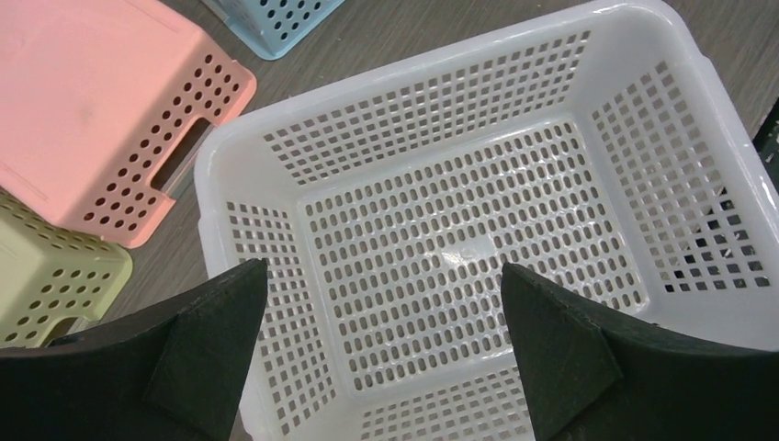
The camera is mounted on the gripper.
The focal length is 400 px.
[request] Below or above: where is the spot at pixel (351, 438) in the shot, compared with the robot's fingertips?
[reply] Below
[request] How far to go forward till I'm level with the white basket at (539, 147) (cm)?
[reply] About 19.8 centimeters
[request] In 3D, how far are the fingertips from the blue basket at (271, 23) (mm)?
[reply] About 308 millimeters
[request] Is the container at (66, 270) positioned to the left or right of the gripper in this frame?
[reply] Left
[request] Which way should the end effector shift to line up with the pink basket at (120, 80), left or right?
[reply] Left
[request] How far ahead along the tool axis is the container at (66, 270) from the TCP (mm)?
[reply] About 91 millimeters
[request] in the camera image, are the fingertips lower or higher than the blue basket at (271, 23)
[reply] Lower
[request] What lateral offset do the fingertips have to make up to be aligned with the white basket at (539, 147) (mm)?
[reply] Right by 138 millimeters
